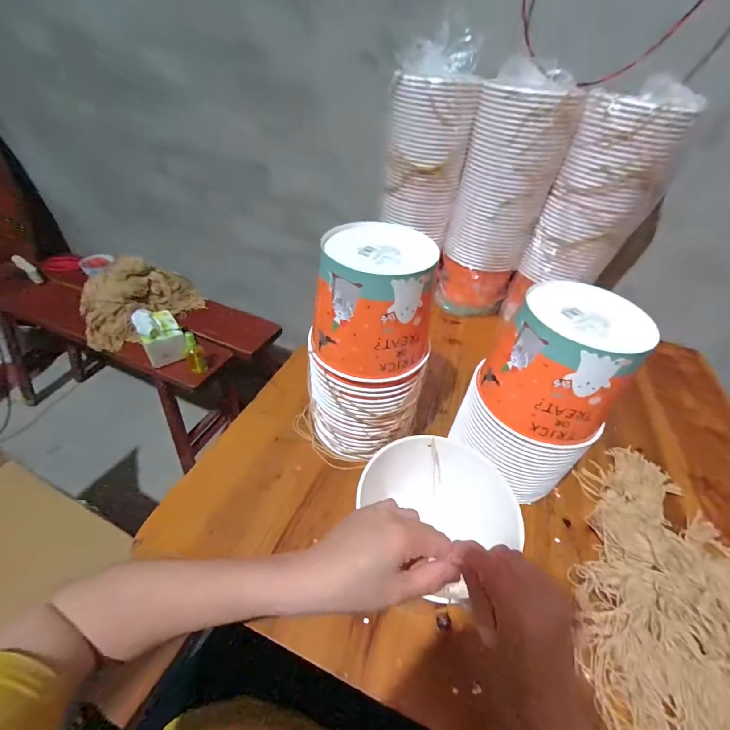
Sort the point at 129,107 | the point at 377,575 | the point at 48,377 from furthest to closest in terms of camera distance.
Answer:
the point at 48,377 → the point at 129,107 → the point at 377,575

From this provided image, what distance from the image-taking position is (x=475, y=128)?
0.629m

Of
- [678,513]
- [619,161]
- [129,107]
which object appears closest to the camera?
[678,513]

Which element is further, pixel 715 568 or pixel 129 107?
pixel 129 107

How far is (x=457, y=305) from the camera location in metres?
0.798

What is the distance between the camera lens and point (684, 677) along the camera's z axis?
34.3 centimetres

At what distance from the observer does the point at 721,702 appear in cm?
33.2

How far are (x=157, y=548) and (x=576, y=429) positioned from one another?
19.58 inches

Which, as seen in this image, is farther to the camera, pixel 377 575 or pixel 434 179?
pixel 434 179

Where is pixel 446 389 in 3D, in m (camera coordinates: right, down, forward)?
(0.154, 0.047, 0.641)

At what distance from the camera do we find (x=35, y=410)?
1.283 metres

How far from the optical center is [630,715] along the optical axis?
1.090 ft

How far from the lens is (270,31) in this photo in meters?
0.808

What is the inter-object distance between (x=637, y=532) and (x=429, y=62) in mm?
815

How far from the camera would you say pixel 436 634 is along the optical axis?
373mm

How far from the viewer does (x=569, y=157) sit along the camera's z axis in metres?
0.602

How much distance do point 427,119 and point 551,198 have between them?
0.276 m

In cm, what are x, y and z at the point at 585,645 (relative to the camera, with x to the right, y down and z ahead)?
(24.2, 30.8, 37.1)

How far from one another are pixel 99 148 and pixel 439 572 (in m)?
1.077

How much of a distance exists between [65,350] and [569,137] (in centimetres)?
164.6

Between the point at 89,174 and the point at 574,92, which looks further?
the point at 89,174

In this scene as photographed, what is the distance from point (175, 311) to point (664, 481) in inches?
49.07

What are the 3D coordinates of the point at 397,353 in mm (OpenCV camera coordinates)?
(38, -13, 394)
